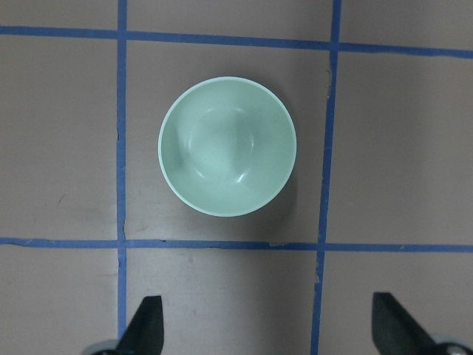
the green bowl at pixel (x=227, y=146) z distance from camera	0.394 m.
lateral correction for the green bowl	Left: 0.027 m.
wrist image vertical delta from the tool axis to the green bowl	Up: 0.068 m.
